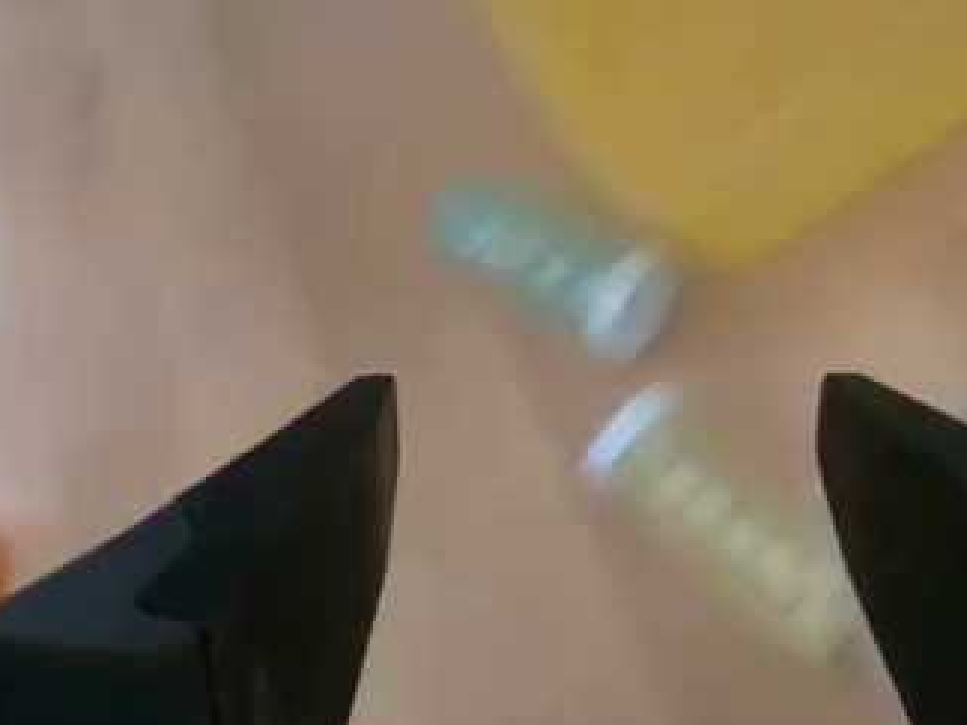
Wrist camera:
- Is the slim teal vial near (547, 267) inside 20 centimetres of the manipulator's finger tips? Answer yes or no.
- Yes
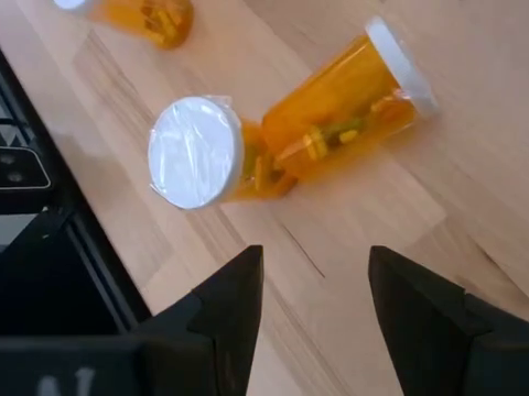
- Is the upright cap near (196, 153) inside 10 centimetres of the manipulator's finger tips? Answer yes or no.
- Yes
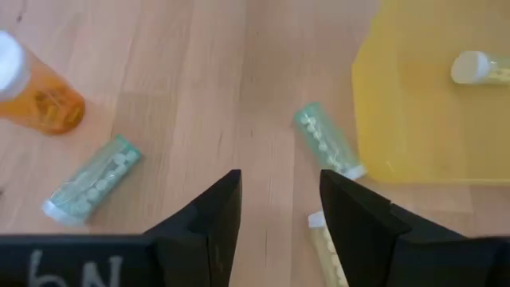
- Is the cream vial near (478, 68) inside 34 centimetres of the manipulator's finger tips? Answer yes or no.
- Yes
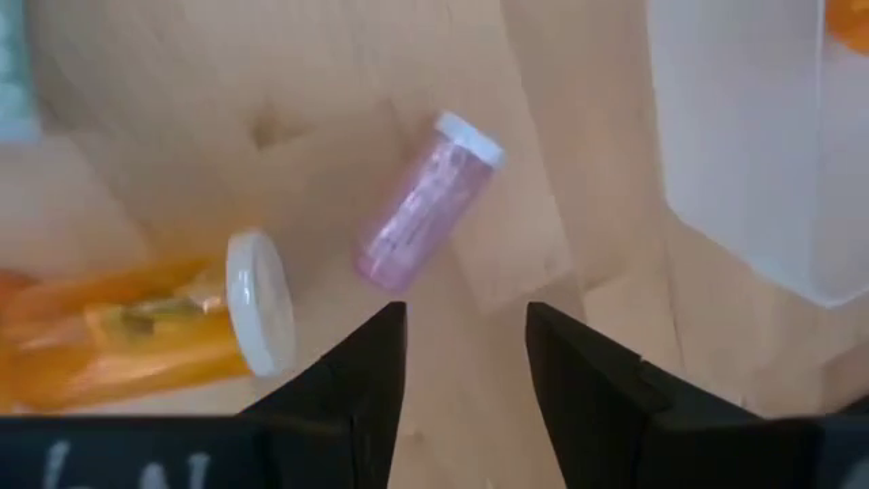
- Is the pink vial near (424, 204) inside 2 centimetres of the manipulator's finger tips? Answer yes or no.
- No
